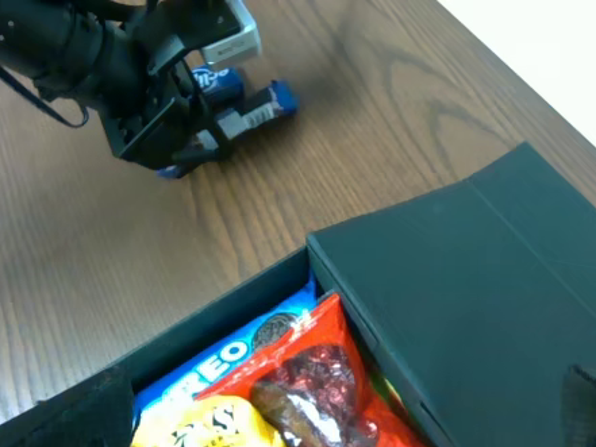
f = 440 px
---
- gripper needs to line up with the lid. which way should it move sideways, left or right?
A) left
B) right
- B)
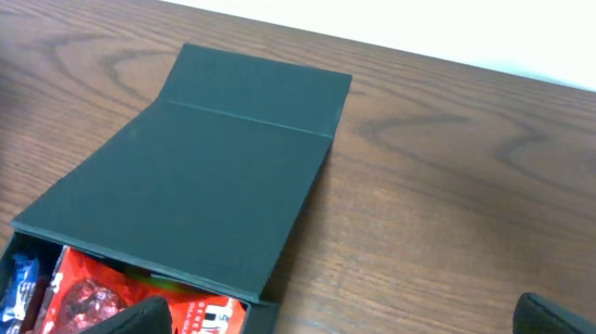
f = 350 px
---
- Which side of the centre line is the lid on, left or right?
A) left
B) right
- A)
